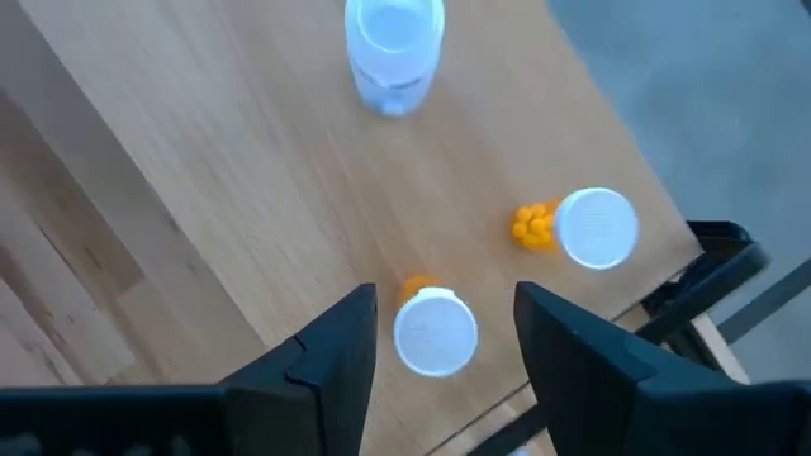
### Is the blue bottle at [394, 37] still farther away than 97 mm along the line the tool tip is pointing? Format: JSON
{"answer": false}

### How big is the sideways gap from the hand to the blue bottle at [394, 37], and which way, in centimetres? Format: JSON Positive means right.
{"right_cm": -1.7}

